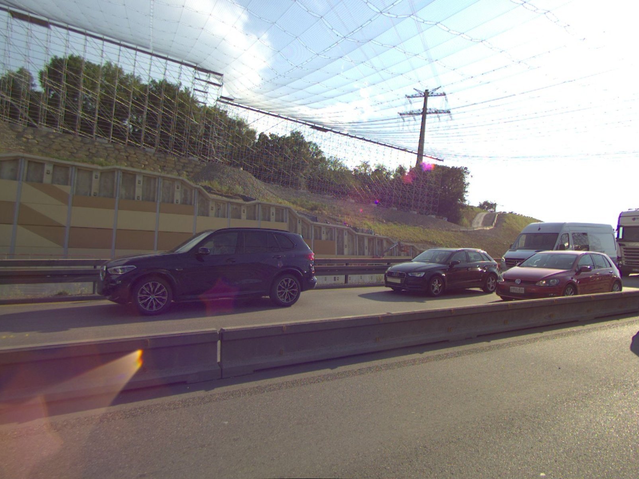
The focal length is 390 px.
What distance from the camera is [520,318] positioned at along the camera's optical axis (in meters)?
7.35

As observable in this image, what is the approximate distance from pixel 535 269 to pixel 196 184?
5066 centimetres

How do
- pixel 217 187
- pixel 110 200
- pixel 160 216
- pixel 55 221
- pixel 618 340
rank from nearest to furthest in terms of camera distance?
1. pixel 618 340
2. pixel 55 221
3. pixel 110 200
4. pixel 160 216
5. pixel 217 187

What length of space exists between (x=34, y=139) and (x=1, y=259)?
63.1 m

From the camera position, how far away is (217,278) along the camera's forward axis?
27.0ft

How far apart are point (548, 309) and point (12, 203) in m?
52.2

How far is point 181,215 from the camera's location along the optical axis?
53.2m

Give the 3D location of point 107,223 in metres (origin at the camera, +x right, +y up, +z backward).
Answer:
(-26.20, 1.87, -47.82)

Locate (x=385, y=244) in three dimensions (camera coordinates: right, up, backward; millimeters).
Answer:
(12954, -880, -77341)

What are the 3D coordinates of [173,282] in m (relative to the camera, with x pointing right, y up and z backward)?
(-2.98, -0.83, -7.90)

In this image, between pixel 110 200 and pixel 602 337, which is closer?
pixel 602 337

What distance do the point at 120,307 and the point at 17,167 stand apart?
47.5 m

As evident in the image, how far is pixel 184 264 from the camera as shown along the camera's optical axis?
26.1 ft

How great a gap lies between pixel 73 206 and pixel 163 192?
1091 cm

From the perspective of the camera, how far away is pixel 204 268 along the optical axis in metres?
8.14

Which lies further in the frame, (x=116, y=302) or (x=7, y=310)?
(x=116, y=302)

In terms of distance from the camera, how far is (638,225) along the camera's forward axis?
24205 millimetres

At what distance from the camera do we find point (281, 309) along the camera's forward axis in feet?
27.4

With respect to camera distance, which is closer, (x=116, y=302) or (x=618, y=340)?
(x=618, y=340)

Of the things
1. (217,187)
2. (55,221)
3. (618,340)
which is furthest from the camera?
(217,187)

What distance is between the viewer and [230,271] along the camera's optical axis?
8432 mm

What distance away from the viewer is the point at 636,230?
24.3m

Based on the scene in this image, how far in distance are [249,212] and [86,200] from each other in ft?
72.1
